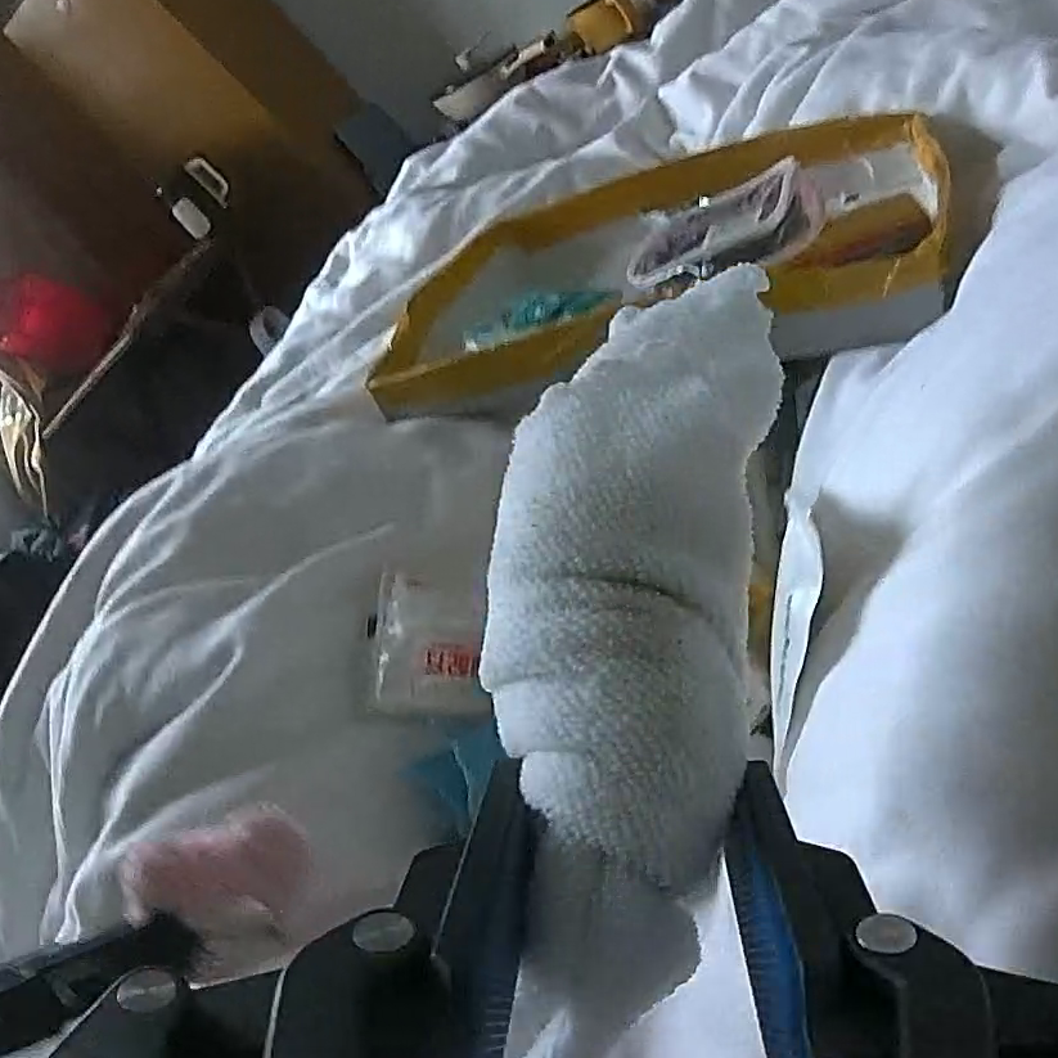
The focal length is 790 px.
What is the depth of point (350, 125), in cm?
207.0
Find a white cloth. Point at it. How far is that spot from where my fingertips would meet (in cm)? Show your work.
Where the fingertips would meet: pixel (630, 795), depth ≈ 12.9 cm
White cloth: pixel (617, 586), depth ≈ 11.6 cm
Forward = object depth − fingertip depth = 11.6 − 12.9 = -1.3 cm
Right of the fingertips ≈ -0.2 cm
Down from the fingertips ≈ -3.5 cm
Total distance = √(forward² + right² + down²) = √((-1.3)² + (-0.2)² + (-3.5)²) = 3.7 cm
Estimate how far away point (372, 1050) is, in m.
0.06
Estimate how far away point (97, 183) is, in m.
1.86
